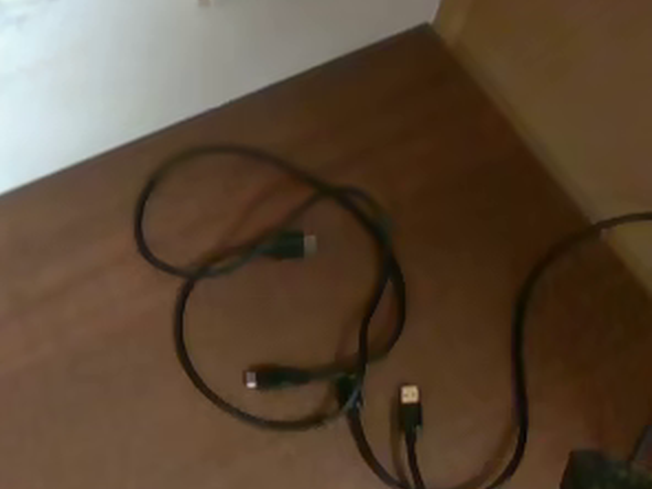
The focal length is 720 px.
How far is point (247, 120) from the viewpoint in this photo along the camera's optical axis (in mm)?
629

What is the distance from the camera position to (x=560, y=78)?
60.7 cm

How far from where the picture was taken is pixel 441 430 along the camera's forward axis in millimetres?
529

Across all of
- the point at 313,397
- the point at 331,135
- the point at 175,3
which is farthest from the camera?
the point at 331,135

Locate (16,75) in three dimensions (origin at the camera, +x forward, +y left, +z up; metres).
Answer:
(0.468, 0.214, 0.117)

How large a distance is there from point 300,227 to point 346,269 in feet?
0.168

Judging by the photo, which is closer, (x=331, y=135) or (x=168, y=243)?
(x=168, y=243)

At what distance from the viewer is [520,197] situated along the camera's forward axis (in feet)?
2.056

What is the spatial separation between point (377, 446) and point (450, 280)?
0.144 metres

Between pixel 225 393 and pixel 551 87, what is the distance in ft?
1.195

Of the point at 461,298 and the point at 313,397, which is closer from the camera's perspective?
the point at 313,397

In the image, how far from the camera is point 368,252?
0.585m

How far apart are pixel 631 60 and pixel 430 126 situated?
0.168 meters

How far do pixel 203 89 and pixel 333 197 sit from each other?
0.470ft

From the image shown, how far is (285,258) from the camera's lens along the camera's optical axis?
0.573 m

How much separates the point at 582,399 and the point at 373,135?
0.267 meters

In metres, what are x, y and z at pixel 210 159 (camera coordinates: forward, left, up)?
(0.606, 0.100, 0.073)

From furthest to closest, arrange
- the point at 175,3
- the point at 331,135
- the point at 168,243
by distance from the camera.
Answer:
the point at 331,135
the point at 168,243
the point at 175,3

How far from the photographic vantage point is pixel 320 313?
0.556m

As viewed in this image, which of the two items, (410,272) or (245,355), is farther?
(410,272)

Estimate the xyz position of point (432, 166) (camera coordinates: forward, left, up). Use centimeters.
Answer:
(63.0, -8.9, 6.7)

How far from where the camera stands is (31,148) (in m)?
0.539

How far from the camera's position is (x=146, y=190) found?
58.2cm
